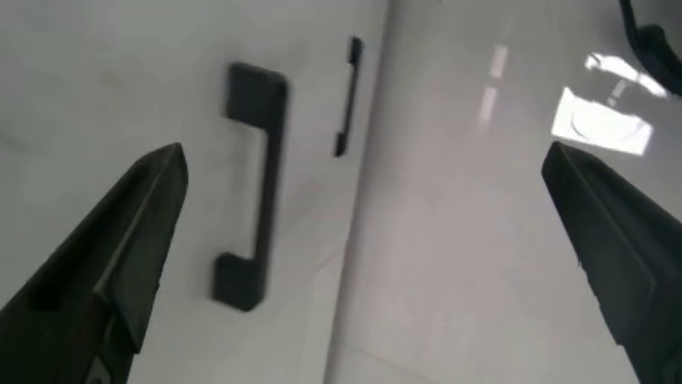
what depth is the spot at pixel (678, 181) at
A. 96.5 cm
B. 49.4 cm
B. 49.4 cm
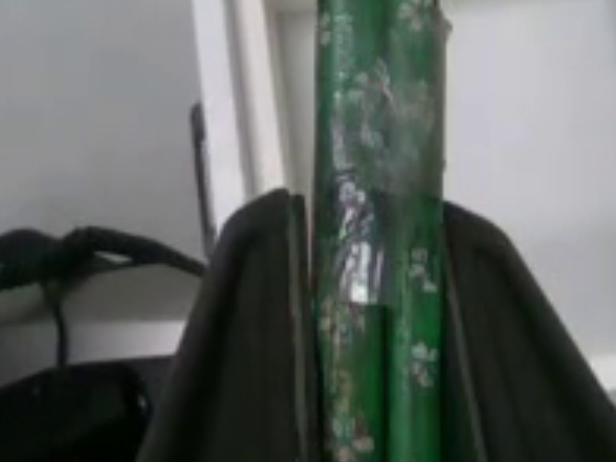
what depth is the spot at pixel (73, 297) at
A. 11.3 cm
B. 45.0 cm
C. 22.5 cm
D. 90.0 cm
D. 90.0 cm
